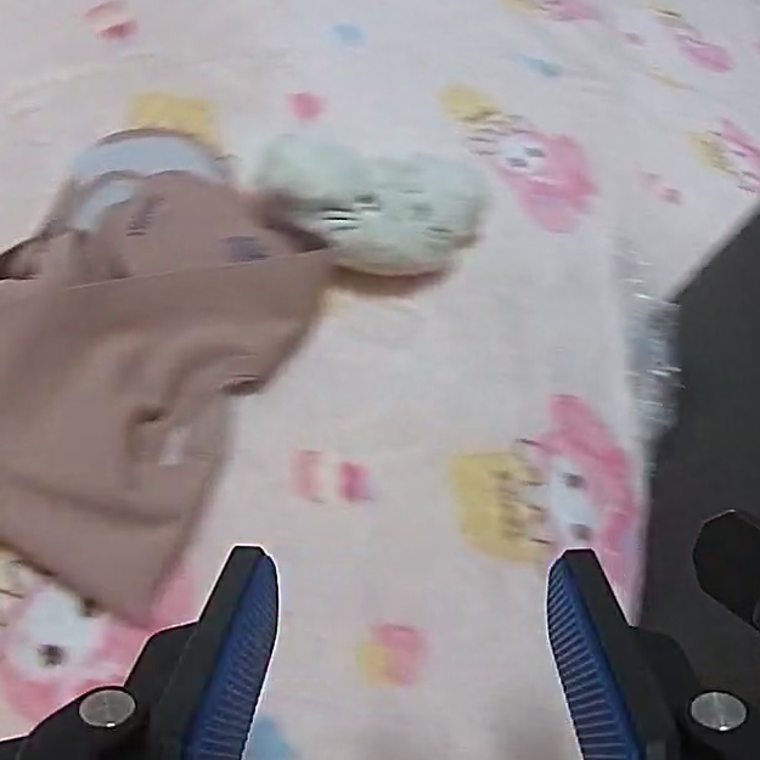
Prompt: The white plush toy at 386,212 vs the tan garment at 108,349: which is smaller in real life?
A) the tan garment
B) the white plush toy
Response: B

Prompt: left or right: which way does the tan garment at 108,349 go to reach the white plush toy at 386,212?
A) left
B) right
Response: B

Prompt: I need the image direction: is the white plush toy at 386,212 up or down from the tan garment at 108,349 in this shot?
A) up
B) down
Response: A

